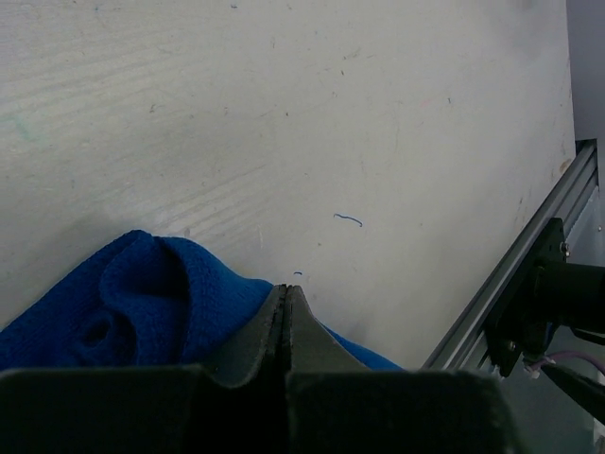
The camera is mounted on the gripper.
Question: Who's closer to the camera, pixel (x=385, y=377) or pixel (x=241, y=341)? Tell me briefly.
Answer: Pixel (x=385, y=377) is closer to the camera.

Question: Who's closer to the camera, pixel (x=153, y=173) or pixel (x=232, y=254)? Tell me briefly.
Answer: Pixel (x=153, y=173) is closer to the camera.

Question: Who's closer to the camera, pixel (x=209, y=190) or pixel (x=380, y=97)? Tell me briefly.
Answer: Pixel (x=209, y=190) is closer to the camera.

Question: Along the viewing direction, how far away is pixel (x=412, y=116)? Tell me briefly.
Answer: I'd estimate 23.9 centimetres.

Question: Distance from pixel (x=232, y=254) to pixel (x=385, y=377)? Tell me briefly.
Answer: Around 13.2 centimetres, point to point.

